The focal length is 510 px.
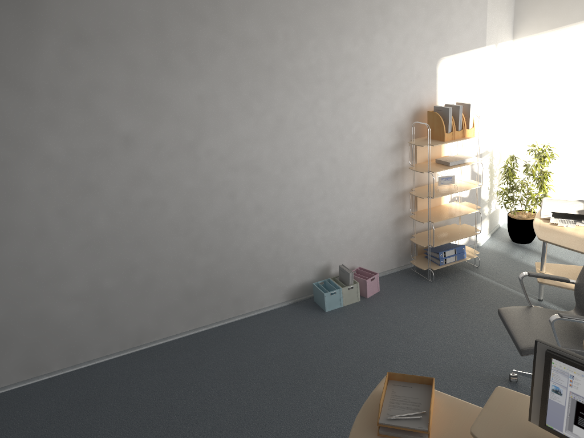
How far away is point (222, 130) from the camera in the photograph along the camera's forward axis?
416 cm

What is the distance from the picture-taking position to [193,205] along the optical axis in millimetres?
4243

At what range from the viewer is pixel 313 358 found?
13.3ft

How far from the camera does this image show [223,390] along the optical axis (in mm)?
3778

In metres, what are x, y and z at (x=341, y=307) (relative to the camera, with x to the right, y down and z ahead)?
(0.46, 0.83, 4.75)

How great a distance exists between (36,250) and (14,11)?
1.69 metres

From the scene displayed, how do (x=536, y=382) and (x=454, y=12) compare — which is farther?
(x=454, y=12)

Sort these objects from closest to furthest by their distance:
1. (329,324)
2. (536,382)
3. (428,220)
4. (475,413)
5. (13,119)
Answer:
(536,382) < (475,413) < (13,119) < (329,324) < (428,220)

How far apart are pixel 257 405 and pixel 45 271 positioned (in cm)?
193

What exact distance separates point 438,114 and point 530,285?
183 cm

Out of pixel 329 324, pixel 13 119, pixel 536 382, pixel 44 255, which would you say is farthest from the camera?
pixel 329 324

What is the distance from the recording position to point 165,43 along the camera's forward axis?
3795 mm

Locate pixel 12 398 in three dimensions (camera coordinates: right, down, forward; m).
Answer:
(-2.17, 1.40, 3.93)

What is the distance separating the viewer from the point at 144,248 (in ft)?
13.7

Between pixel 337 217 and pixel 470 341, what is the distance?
1617 mm

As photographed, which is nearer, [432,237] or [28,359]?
[28,359]

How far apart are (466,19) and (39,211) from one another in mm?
4118

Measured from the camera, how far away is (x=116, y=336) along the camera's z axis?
4304 mm

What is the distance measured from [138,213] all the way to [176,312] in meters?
0.97

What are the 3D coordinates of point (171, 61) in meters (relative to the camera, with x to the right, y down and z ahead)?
(-0.91, -1.20, 3.85)

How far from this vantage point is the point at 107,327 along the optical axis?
4245 millimetres

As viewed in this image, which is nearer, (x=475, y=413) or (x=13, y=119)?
(x=475, y=413)

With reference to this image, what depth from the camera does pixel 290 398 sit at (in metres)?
3.63
